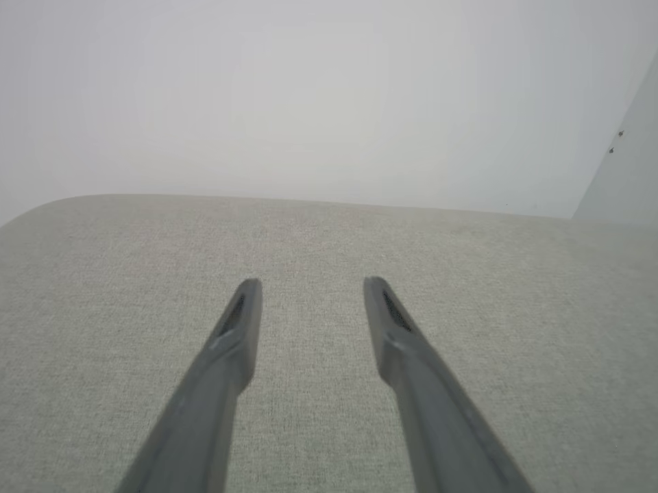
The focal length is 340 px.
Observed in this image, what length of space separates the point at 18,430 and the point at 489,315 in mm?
347

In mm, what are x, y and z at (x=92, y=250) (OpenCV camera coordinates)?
(-248, 4, 342)

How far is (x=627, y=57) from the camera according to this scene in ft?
2.087

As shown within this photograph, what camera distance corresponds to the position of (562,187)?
2.531 feet

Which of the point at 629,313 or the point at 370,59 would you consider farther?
the point at 370,59

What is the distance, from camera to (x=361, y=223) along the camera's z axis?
429 mm

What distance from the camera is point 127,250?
1.128ft

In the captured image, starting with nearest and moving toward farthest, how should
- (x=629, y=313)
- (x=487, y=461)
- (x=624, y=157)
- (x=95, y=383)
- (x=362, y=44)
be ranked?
(x=487, y=461), (x=95, y=383), (x=629, y=313), (x=362, y=44), (x=624, y=157)

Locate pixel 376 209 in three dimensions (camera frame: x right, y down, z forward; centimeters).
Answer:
(6.8, -5.4, 48.1)

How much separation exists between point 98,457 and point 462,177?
72.9 cm

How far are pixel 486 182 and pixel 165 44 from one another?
669mm

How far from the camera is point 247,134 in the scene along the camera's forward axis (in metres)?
0.607

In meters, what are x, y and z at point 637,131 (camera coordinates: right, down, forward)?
(0.667, -0.250, 0.719)

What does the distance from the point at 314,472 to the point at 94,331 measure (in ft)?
0.622

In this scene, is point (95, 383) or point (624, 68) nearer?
point (95, 383)

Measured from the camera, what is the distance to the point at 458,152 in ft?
2.263

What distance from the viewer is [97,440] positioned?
0.614ft

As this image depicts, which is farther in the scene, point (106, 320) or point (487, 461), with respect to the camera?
point (106, 320)

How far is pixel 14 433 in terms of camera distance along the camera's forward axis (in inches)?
7.25

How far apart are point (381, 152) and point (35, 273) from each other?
0.567 meters

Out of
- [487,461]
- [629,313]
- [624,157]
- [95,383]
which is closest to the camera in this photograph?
[487,461]

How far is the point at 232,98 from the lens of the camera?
57.2cm

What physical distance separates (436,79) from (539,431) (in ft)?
1.890
